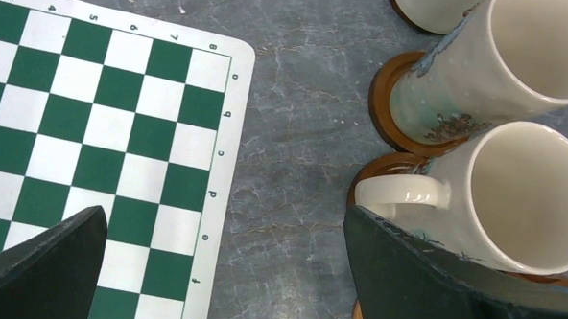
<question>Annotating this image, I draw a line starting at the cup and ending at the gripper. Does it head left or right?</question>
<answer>Left</answer>
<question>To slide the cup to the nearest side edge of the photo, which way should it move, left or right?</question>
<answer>Right</answer>
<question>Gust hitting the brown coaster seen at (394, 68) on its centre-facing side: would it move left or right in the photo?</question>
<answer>Right</answer>
